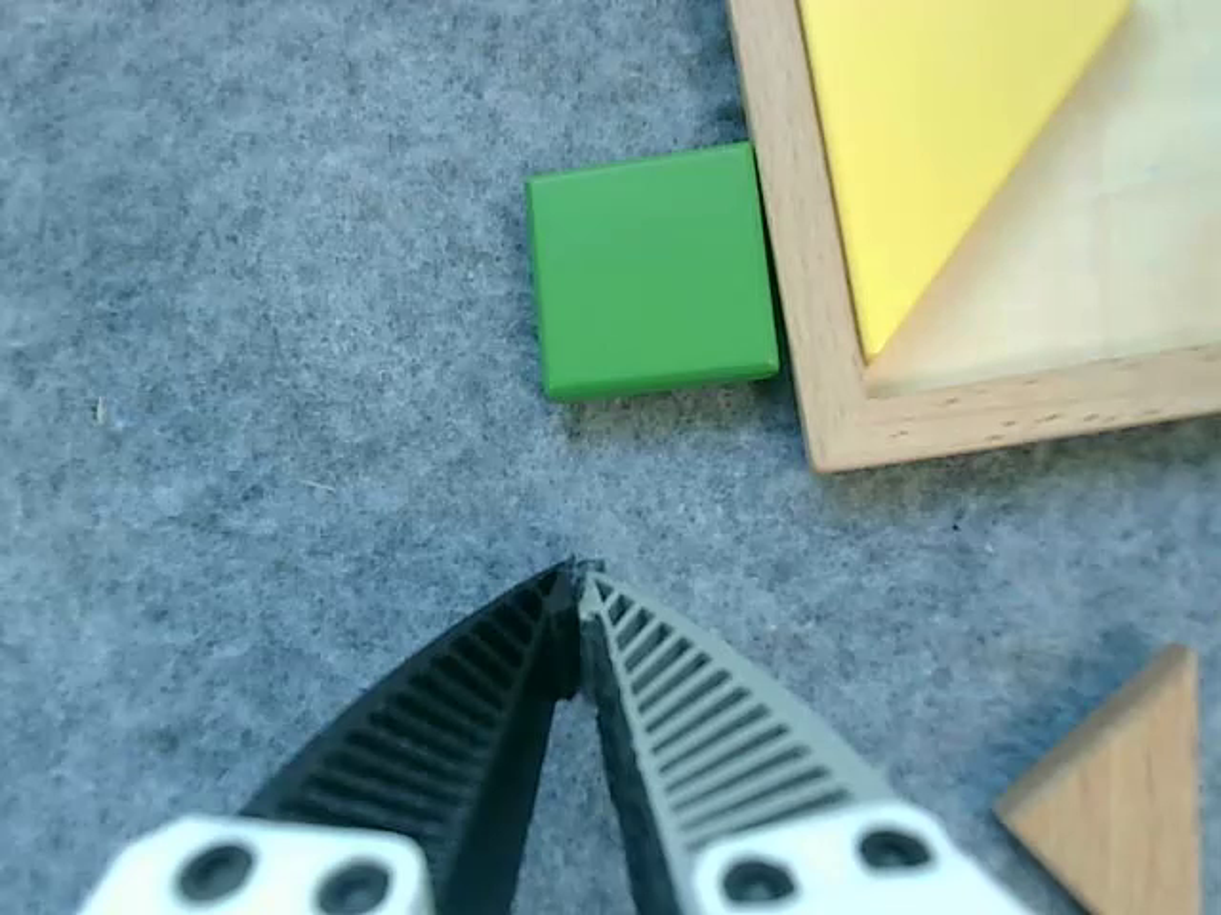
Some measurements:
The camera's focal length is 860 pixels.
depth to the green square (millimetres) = 123
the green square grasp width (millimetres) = 34
